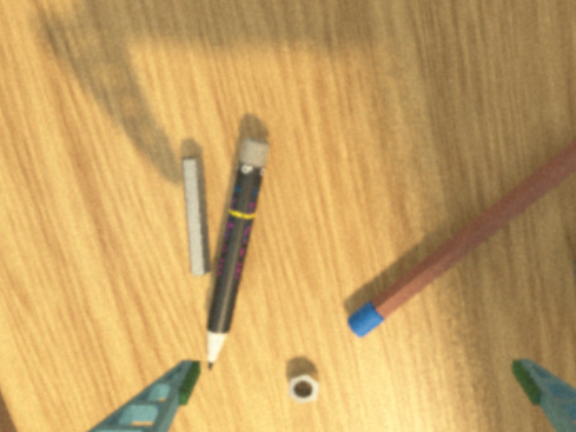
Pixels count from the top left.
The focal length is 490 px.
**Question:** distance camera the pencil at (x=483, y=227)
Measure in mm. Return JSON.
**Answer:** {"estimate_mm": 190}

**Question:** distance camera the pen at (x=236, y=242)
Measure in mm. Return JSON.
**Answer:** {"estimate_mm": 200}

**Question:** distance camera the nut at (x=303, y=392)
Measure in mm. Return JSON.
**Answer:** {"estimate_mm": 223}

**Question:** distance camera pixel (x=201, y=12)
Measure in mm. Return JSON.
**Answer:** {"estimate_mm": 189}

